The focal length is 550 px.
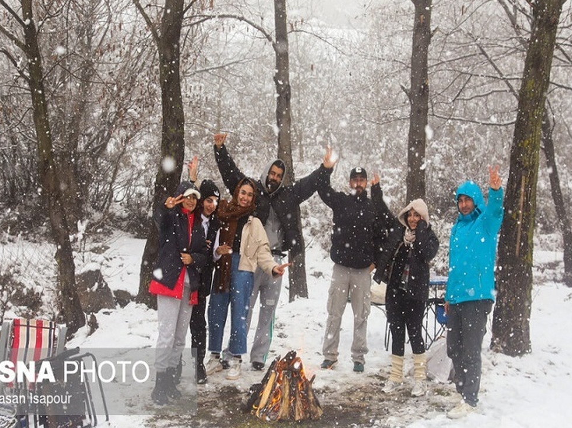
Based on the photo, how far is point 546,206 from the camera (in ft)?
59.5

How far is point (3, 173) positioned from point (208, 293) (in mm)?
9038

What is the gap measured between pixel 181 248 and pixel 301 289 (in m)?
4.97

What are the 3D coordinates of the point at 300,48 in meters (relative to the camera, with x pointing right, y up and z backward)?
(0.69, 7.81, -26.35)

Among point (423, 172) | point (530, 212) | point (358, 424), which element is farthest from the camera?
point (423, 172)

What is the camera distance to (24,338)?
16.1ft

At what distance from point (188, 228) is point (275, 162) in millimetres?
1282

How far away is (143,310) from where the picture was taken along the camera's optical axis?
324 inches

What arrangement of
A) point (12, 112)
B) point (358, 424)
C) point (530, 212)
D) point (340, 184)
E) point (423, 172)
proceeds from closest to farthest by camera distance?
point (358, 424), point (530, 212), point (423, 172), point (12, 112), point (340, 184)

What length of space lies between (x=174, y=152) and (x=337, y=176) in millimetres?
12228

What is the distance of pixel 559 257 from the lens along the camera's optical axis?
15326 mm

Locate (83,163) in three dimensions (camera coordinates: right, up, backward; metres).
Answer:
(-4.56, 1.14, -12.70)

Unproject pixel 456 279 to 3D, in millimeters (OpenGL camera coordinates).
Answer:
(1610, -623, -5161)

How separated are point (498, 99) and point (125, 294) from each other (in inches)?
670

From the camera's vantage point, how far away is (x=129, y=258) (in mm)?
11965

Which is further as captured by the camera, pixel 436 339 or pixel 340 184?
pixel 340 184

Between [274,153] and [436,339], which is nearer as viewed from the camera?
[436,339]

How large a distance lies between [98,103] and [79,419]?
8918 mm

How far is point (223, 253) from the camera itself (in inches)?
226

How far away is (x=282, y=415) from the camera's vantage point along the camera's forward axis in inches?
192

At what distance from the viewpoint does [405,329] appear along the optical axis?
19.8 feet

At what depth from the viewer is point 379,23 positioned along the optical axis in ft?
70.5

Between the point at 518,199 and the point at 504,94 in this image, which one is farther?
the point at 504,94
